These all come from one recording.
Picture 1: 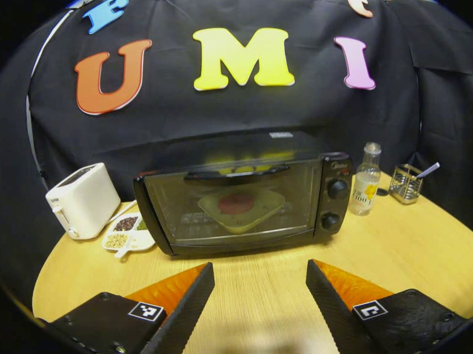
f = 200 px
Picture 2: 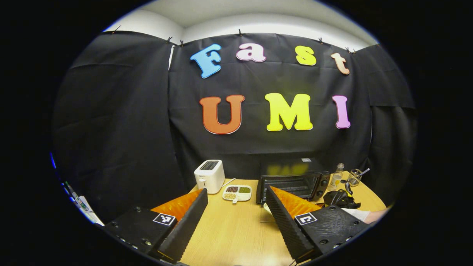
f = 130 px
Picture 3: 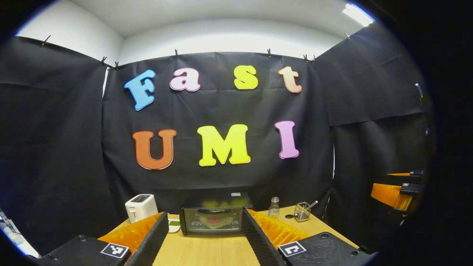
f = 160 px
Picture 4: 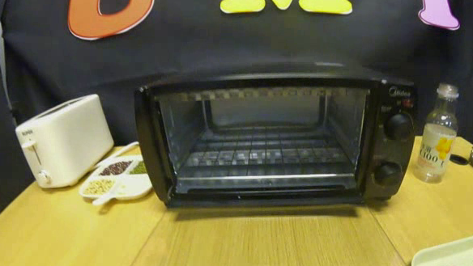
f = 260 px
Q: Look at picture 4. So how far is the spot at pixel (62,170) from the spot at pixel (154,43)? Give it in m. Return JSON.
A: {"value_m": 0.398}
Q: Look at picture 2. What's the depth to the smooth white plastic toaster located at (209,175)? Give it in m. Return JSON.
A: {"value_m": 0.573}
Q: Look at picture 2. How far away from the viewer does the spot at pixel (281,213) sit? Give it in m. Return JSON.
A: {"value_m": 0.083}
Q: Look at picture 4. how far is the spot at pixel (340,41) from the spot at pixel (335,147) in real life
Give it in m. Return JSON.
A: {"value_m": 0.378}
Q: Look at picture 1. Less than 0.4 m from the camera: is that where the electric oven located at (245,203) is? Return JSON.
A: {"value": true}
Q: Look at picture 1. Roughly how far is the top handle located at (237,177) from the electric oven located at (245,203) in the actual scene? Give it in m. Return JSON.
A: {"value_m": 0.053}
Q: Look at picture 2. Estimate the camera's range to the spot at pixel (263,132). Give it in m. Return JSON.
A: {"value_m": 0.811}
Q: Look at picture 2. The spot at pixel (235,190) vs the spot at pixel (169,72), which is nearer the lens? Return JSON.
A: {"value": "spot at pixel (235,190)"}
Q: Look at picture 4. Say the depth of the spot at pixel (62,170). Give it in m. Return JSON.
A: {"value_m": 0.413}
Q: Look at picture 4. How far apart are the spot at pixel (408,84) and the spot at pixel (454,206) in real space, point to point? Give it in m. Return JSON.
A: {"value_m": 0.227}
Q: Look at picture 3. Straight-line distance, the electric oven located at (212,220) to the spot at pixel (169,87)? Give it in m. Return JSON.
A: {"value_m": 1.033}
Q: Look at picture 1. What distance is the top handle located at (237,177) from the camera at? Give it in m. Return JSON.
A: {"value_m": 0.240}
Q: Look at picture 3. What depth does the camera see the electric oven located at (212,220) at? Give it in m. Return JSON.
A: {"value_m": 0.556}
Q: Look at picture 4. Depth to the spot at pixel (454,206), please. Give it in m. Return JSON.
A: {"value_m": 0.270}
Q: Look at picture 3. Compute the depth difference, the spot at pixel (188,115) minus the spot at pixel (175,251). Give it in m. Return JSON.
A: {"value_m": 0.608}
